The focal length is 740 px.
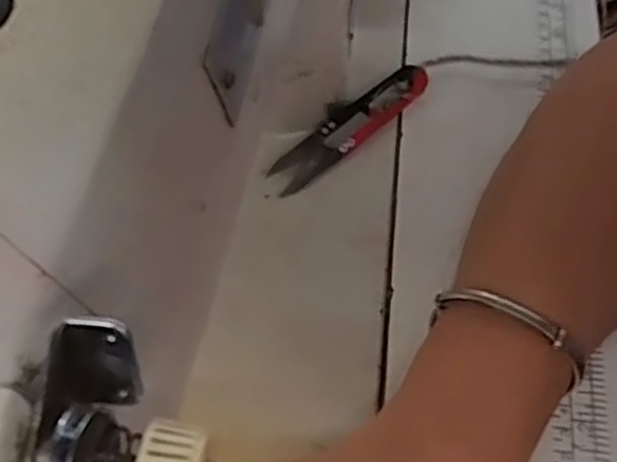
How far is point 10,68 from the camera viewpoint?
0.131 meters

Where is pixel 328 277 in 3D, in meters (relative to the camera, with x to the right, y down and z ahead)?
(0.009, 0.023, 0.354)

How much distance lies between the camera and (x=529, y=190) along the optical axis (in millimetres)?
339

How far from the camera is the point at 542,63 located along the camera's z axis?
1.350 ft

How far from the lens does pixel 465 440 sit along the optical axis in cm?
26.6

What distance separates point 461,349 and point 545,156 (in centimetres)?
10.4

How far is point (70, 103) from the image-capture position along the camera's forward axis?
12.9cm

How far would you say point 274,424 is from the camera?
0.317 m

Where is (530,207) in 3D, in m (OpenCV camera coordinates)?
(0.104, -0.011, 0.344)

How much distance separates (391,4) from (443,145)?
102mm

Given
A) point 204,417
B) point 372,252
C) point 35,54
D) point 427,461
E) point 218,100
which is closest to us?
point 35,54

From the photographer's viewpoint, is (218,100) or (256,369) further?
(256,369)

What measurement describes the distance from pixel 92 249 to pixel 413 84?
1.014ft

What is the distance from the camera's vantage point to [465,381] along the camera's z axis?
0.275 meters

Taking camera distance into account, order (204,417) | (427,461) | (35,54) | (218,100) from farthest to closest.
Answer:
(204,417) > (427,461) > (218,100) > (35,54)

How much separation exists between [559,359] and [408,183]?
134mm

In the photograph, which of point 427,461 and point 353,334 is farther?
point 353,334

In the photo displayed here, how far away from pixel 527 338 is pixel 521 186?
87 millimetres

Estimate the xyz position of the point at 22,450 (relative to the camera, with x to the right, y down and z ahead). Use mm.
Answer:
(-40, 31, 102)

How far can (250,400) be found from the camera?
32.1 cm

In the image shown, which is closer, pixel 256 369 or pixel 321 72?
pixel 256 369

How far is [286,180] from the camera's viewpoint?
38.2 cm

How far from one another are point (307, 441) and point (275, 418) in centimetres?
1.7
